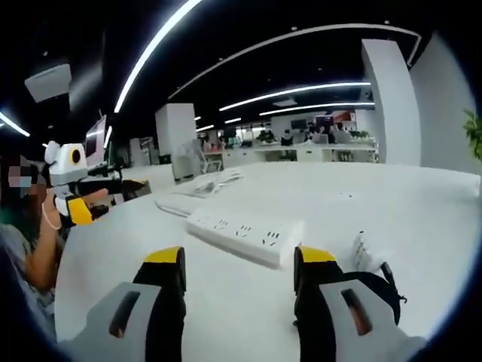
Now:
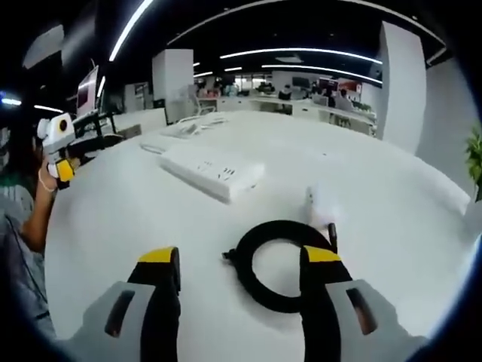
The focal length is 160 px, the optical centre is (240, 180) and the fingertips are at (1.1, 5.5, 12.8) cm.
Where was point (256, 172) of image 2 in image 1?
[297, 230]
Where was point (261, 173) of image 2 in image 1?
[302, 229]
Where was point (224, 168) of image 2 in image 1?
[267, 232]
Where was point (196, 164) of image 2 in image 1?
[234, 229]
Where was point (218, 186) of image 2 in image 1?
[265, 253]
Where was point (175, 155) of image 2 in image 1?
[205, 220]
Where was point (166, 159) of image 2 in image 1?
[195, 225]
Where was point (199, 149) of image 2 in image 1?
[226, 211]
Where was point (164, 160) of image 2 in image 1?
[193, 226]
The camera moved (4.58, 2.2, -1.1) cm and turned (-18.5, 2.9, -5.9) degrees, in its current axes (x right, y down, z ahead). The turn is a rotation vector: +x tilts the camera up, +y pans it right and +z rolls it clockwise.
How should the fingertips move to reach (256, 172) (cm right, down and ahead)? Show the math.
Match in image 1: (297, 230)
Lens distortion: too large to triangulate
Estimated depth ~ 24.6 cm
Right of the camera = (x - centre x) * depth / focal length = (256 - 240) * 24.6 / 160 = 2.5 cm
Down from the camera = (y - centre y) * depth / focal length = (172 - 180) * 24.6 / 160 = -1.2 cm
Offset = (right, down, depth) - fingertips = (2.5, -1.2, 24.6) - (1.1, 5.5, 12.8) = (1.4, -6.7, 11.8) cm
Would the fingertips close on that exact spot? no
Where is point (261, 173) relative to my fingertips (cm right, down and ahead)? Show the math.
Match in image 1: (302, 229)
Lens distortion: too large to triangulate
Estimated depth ~ 25.9 cm
Right of the camera = (x - centre x) * depth / focal length = (261 - 240) * 25.9 / 160 = 3.4 cm
Down from the camera = (y - centre y) * depth / focal length = (173 - 180) * 25.9 / 160 = -1.1 cm
Offset = (right, down, depth) - fingertips = (3.4, -1.1, 25.9) - (1.1, 5.5, 12.8) = (2.3, -6.6, 13.1) cm
Would the fingertips close on that exact spot? no
